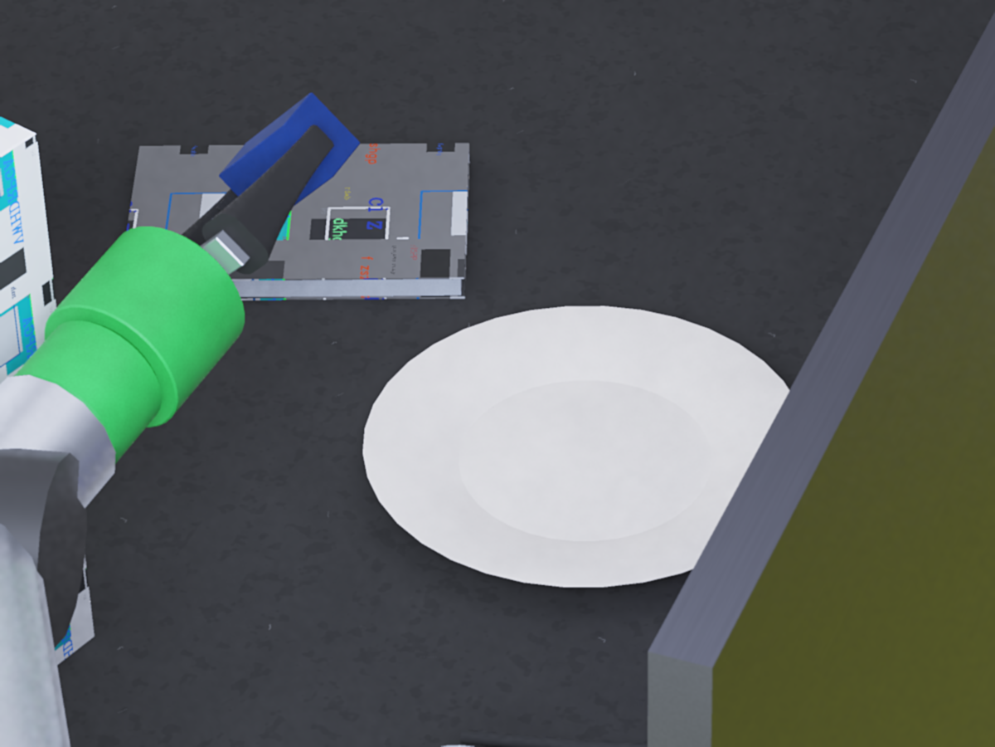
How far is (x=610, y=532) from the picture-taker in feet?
6.107

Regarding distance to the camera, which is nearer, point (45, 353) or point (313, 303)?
point (45, 353)

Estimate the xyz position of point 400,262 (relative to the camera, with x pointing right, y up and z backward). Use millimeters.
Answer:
(-51, 58, -2021)

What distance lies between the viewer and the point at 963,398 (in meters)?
1.393

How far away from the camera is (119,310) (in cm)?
161.8

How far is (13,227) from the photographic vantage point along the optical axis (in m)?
1.651

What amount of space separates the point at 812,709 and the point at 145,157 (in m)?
0.915

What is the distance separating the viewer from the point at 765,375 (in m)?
1.937

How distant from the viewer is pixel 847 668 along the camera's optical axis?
130.5 cm

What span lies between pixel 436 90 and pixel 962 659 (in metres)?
0.751

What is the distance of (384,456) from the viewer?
189.4 cm

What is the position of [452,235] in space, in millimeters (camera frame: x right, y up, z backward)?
(-24, 73, -2039)

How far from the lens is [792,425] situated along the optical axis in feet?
3.977

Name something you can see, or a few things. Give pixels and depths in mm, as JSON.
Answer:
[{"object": "plate", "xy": [570, 443], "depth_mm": 1915}]

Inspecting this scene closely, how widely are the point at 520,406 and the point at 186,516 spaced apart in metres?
0.181

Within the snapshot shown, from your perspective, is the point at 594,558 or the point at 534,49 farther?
the point at 534,49

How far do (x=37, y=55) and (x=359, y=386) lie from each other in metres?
0.366

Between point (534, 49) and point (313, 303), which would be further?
point (534, 49)
